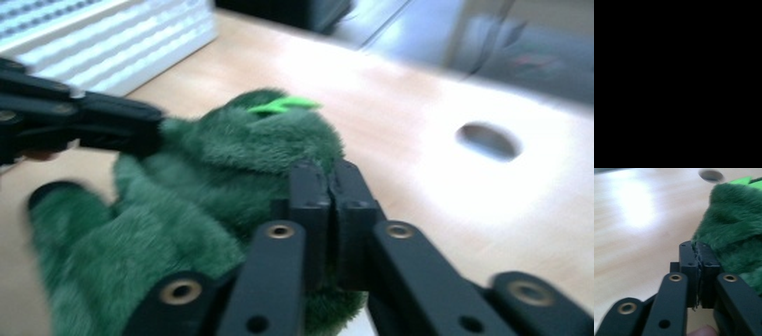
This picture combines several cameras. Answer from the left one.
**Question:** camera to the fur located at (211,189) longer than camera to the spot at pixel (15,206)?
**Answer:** no

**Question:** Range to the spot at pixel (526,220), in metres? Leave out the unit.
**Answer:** 0.205

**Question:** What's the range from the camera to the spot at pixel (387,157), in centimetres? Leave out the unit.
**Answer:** 24.6

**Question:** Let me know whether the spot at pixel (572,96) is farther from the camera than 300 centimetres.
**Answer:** no

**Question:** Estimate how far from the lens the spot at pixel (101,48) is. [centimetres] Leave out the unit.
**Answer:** 26.4

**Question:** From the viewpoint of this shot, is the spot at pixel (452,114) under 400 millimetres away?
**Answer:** yes

